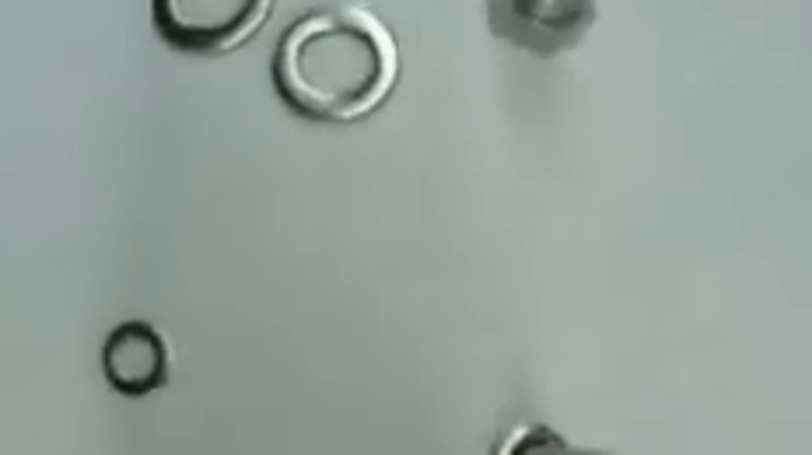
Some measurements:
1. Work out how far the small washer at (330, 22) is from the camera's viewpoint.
20.3 cm.
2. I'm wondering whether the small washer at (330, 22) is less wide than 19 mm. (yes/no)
No.
